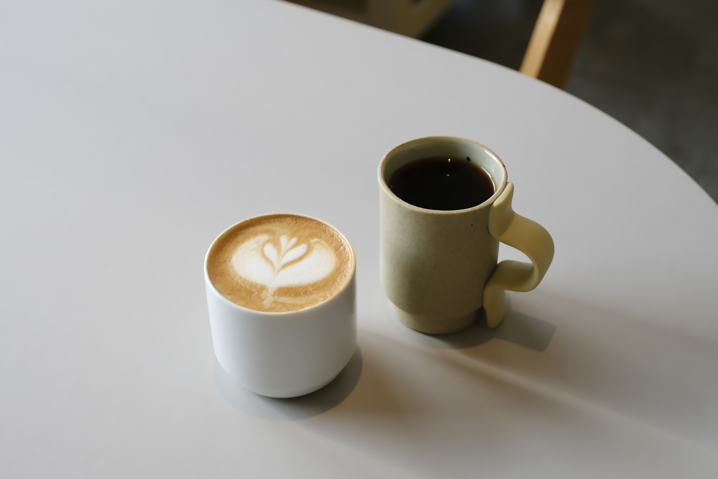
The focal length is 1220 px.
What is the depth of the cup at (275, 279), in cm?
70.2
